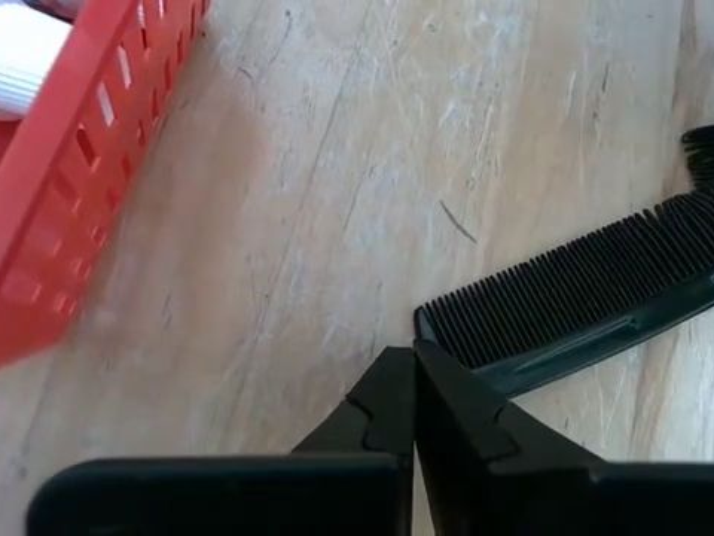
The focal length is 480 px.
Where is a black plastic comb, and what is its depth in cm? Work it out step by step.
Location: (582, 302)
Opposite edges: (608, 227), (654, 333)
Span in the image = √((654 − 608)² + (333 − 227)²) = 116 px
True span ≈ 2.7 cm
Distance from the camera = focal length × true span ÷ span in the image = 480 × 2.7 ÷ 116 = 11.2 cm
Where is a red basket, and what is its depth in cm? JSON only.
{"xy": [8, 191], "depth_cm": 6.1}
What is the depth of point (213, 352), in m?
0.097
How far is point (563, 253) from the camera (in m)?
0.112
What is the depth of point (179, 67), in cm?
10.3
